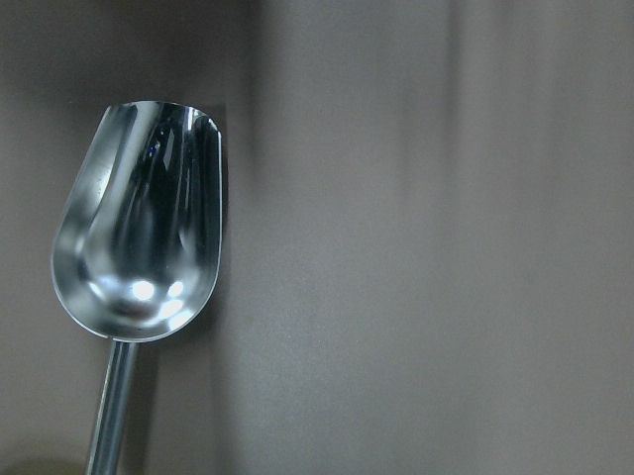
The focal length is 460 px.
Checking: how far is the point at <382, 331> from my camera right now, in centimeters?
33.0 centimeters

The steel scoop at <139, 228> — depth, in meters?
0.280 meters

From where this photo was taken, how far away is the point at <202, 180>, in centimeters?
29.2 centimeters

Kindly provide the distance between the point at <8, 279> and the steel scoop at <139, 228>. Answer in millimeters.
111 millimeters

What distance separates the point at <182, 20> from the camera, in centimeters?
28.8 centimeters

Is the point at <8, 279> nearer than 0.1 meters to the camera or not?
no

